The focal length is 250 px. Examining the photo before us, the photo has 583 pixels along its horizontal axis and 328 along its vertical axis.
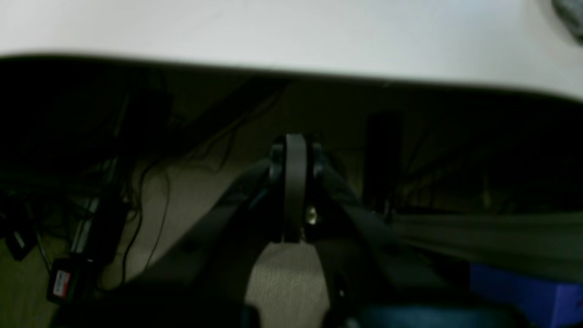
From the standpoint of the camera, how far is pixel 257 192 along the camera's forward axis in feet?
0.28

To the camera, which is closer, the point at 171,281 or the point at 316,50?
the point at 171,281

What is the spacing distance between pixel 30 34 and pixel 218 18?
0.13 metres

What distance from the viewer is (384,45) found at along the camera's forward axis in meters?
0.14

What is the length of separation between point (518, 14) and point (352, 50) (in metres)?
0.10

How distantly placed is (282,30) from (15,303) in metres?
1.12

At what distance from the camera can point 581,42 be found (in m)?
0.14

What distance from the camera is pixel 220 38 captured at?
0.495 feet

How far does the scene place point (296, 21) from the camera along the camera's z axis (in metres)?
0.15

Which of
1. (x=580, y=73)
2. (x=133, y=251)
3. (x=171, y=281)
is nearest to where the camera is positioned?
(x=171, y=281)

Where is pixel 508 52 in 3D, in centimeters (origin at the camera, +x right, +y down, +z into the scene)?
(12.3, -6.6, 14.1)

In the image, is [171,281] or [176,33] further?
[176,33]

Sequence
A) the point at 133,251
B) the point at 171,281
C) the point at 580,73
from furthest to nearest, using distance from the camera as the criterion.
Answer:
1. the point at 133,251
2. the point at 580,73
3. the point at 171,281

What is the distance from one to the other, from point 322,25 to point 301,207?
4.52 inches

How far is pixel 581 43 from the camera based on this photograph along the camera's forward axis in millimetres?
140

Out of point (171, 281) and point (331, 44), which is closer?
point (171, 281)

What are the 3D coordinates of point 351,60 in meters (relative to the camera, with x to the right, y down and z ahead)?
(0.032, -0.062, 0.145)

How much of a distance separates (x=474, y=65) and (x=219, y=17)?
15.4 centimetres

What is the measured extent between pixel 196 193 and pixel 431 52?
0.66 m

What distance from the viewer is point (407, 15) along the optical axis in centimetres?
14.6

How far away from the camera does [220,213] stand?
7.4 cm

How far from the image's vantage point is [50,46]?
15.6 centimetres

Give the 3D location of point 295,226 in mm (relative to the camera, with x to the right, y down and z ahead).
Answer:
(0, 23, 97)
